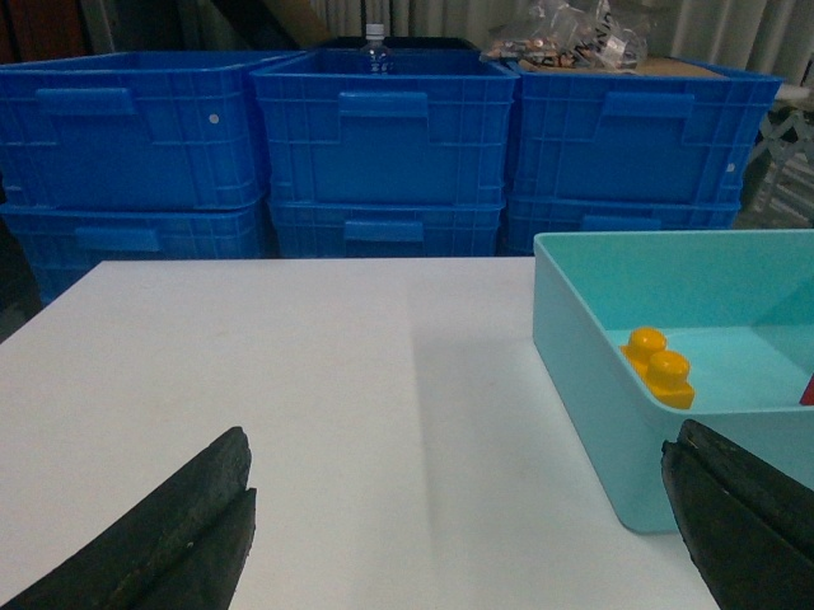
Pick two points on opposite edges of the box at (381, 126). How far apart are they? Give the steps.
Real span ≈ 28.8 cm
Edge pixels: (266, 125), (507, 129)
Span in the image = √((507 − 266)² + (129 − 125)²) = 241 px
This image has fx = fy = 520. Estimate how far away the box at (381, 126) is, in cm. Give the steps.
Distance = focal length × real span ÷ span in the image = 520 × 28.8 ÷ 241 = 62.1 cm
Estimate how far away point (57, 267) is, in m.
0.669
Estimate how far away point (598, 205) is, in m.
0.687
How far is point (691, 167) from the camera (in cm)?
66.1
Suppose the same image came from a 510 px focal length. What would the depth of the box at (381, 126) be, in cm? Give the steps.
Distance = focal length × real span ÷ span in the image = 510 × 28.8 ÷ 241 = 60.9 cm
